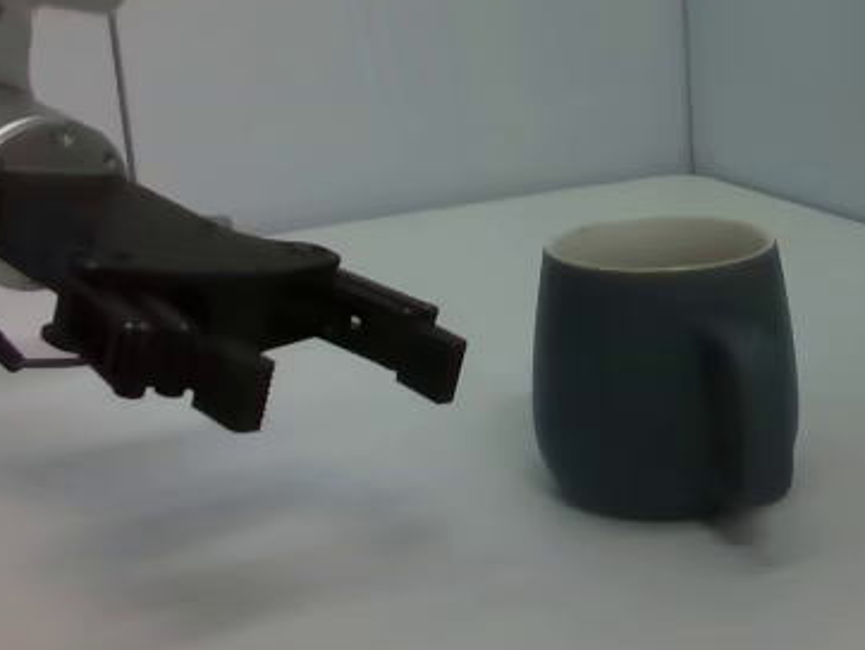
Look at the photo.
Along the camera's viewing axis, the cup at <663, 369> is 18.2 inches out.
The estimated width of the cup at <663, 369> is 3.5 inches.
